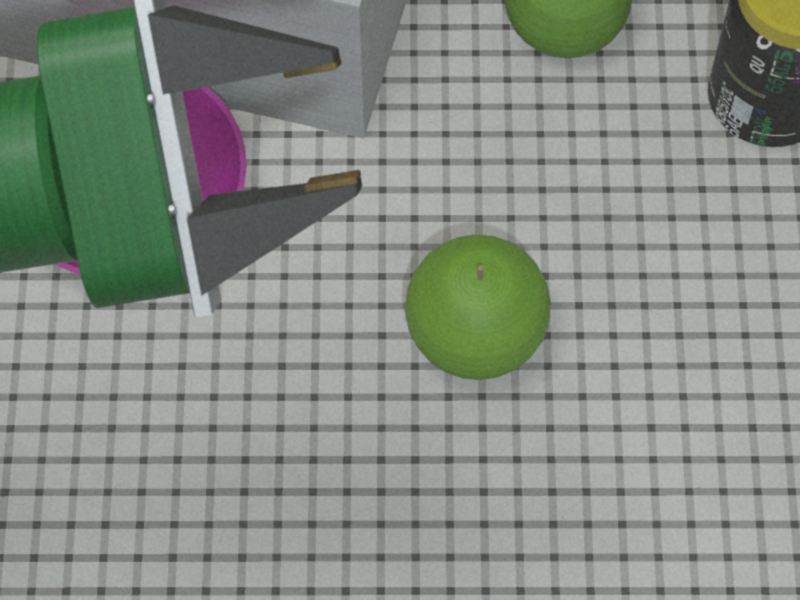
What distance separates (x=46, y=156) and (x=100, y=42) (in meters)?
0.038

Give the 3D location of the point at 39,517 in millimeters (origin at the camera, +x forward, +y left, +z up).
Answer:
(949, 166, -100)

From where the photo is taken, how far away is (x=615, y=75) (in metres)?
1.049

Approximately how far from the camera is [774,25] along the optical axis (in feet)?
3.076

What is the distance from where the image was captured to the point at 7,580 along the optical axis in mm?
936

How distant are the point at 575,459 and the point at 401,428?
83mm

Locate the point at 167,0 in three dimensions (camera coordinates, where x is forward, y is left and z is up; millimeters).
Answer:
(963, 109, 140)

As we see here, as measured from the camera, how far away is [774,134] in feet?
3.321

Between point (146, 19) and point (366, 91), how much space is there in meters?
0.393

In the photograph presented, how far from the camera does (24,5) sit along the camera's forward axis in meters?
1.002

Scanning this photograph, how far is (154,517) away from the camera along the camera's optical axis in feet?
3.113

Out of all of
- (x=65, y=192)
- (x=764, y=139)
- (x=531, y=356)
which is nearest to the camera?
(x=65, y=192)

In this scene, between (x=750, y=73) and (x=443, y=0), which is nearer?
(x=750, y=73)

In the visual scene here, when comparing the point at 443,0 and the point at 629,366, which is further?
the point at 443,0

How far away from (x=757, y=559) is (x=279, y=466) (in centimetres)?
22.4

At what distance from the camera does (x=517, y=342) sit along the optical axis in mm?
935

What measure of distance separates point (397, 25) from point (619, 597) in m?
0.319

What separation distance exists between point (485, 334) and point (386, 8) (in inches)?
7.15

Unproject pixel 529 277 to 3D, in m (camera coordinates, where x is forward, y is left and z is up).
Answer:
(0.939, -0.059, 0.010)

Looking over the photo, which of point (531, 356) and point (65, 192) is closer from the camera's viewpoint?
point (65, 192)

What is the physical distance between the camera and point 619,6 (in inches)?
39.96

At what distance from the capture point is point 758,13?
0.940m

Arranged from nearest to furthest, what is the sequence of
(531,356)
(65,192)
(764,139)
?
(65,192)
(531,356)
(764,139)
